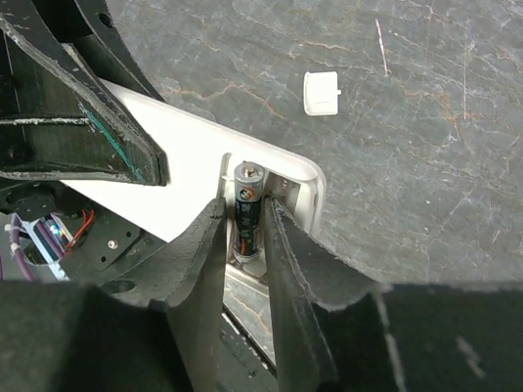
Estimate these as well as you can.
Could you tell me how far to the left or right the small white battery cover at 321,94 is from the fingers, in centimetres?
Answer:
right: 8.1
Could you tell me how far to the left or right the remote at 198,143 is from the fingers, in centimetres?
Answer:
left: 1.6
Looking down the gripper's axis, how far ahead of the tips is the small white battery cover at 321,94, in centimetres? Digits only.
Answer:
26.4
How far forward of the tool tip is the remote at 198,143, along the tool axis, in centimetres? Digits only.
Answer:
1.7
